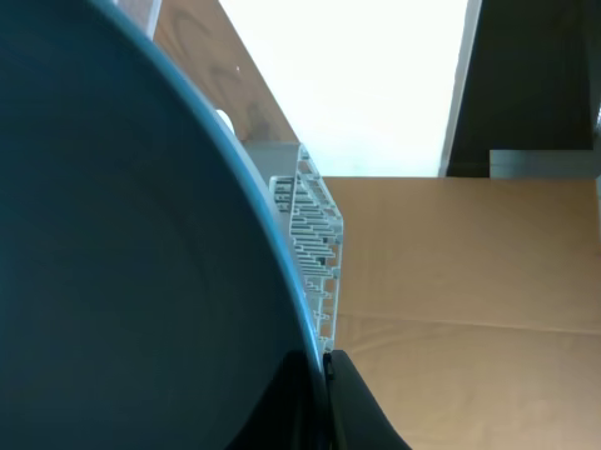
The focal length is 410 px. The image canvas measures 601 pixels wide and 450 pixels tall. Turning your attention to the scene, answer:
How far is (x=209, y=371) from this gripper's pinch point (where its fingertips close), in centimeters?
3.5

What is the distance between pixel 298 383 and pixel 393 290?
107.1 centimetres

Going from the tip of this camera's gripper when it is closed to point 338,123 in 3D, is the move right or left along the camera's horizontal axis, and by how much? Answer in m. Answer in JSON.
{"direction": "right", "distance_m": 0.085}

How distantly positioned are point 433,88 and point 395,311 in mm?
593

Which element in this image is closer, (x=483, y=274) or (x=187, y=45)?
(x=187, y=45)

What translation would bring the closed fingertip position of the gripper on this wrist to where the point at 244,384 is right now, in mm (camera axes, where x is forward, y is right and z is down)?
(17, -18, 10)

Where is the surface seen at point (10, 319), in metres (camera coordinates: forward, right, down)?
(0.126, -0.088, 0.029)

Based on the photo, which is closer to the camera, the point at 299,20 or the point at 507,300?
the point at 299,20

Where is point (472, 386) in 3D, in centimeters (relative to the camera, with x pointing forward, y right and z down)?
(99.6, 43.1, 40.6)

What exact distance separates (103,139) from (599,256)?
1.201 metres

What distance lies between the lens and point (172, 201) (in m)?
0.105

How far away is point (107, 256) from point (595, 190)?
123.8 centimetres

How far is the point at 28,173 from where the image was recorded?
0.114 meters

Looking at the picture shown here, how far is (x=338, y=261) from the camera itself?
1.095 meters

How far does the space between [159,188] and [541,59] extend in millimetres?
929

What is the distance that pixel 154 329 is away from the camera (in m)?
0.118

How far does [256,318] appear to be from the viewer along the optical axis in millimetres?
106

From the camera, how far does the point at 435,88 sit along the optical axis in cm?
76.7

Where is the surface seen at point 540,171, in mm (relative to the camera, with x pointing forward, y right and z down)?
(1094, 663, -147)

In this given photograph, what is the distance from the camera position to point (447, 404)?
3.281 ft

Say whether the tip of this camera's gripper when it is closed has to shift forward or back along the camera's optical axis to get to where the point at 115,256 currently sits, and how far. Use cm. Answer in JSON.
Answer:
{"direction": "forward", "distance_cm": 2.1}

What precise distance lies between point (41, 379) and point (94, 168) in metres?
0.070

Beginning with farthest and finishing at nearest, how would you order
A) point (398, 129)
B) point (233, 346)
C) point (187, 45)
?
1. point (398, 129)
2. point (187, 45)
3. point (233, 346)

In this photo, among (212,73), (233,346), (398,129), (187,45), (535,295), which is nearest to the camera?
(233,346)

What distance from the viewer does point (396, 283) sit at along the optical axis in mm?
1109

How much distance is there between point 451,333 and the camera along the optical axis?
3.413ft

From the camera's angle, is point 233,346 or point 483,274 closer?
point 233,346
